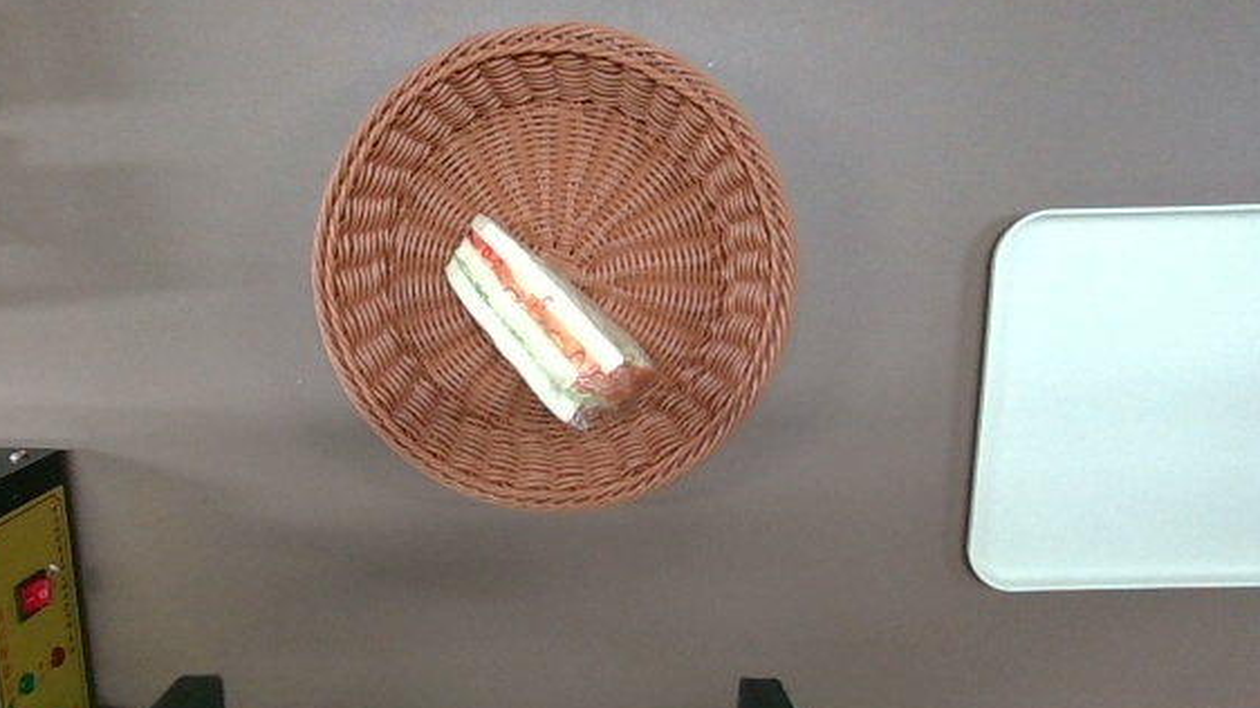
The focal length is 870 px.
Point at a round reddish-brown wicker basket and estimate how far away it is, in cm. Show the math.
Pixel: (705, 157)
Edges: (312, 266), (794, 266)
Apparent span = 794 - 312 = 482 px
Actual span ≈ 29.0 cm
Distance from the camera = focal length × actual span / apparent span = 870 × 29.0 / 482 = 52.3 cm
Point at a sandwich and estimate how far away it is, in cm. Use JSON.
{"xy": [548, 323], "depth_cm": 48.6}
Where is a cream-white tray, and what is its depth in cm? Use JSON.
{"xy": [1131, 404], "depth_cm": 58.9}
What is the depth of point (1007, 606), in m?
0.63
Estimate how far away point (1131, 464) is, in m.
0.60
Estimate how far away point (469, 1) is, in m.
0.54
